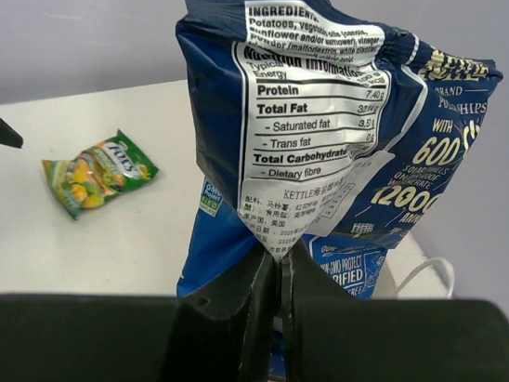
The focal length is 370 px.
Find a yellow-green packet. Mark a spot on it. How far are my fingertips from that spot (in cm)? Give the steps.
Where the fingertips would meet: at (282, 235), depth ≈ 14.9 cm
Yellow-green packet: at (114, 166), depth ≈ 62.8 cm
Ahead = object depth - fingertip depth = 62.8 - 14.9 = 47.9 cm
Right of the fingertips ≈ -31.1 cm
Down from the fingertips ≈ -6.6 cm
Distance = √(ahead² + right² + down²) = √(47.9² + (-31.1)² + (-6.6)²) = 57.5 cm
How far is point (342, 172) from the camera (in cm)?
11.1
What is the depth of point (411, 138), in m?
0.119
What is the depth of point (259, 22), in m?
0.086
